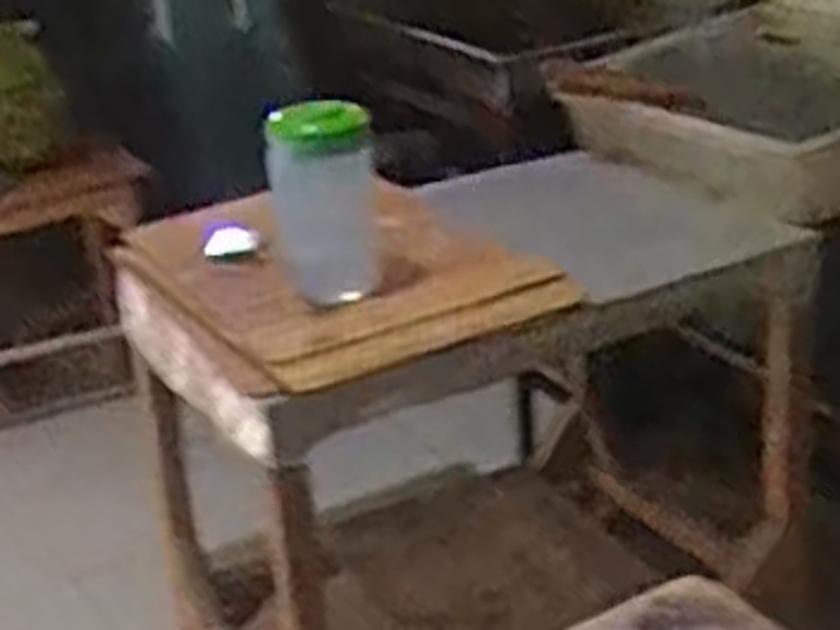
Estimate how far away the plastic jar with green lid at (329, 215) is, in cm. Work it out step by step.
Opposite edges: (313, 100), (332, 306)
True size ≈ 26.6 cm
Size in the image = √((332 − 313)² + (306 − 100)²) = 207 px
Focal length ≈ 1360 px
Distance from the camera = focal length × true size / size in the image = 1360 × 26.6 / 207 = 174.8 cm
